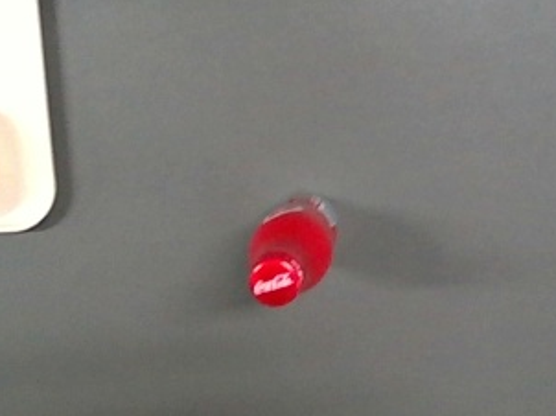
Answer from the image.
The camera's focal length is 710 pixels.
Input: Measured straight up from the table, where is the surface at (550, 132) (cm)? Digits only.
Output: 0.0
